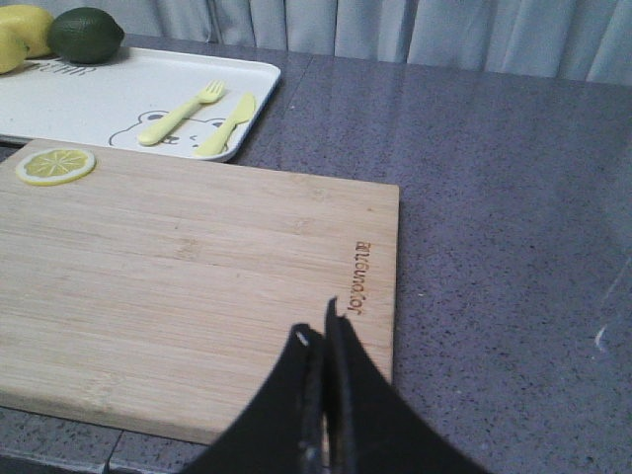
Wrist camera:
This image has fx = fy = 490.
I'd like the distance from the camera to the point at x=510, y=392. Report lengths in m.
About 0.275 meters
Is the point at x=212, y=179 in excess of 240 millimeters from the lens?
Yes
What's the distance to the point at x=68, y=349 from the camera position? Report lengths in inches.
About 10.3 inches
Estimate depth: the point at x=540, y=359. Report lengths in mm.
About 295 millimeters
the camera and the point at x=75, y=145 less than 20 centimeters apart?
No
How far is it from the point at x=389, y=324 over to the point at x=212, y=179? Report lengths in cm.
About 19.9 centimeters
